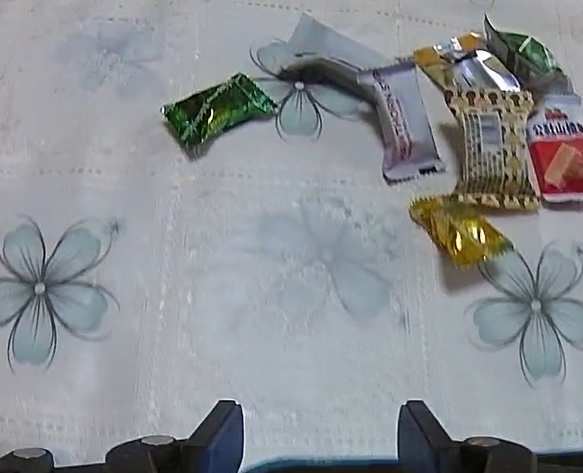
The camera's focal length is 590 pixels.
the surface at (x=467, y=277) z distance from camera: 29.0 centimeters
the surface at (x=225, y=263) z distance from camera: 28.4 centimeters
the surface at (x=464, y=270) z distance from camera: 29.2 centimeters
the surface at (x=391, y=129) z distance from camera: 30.7 centimeters
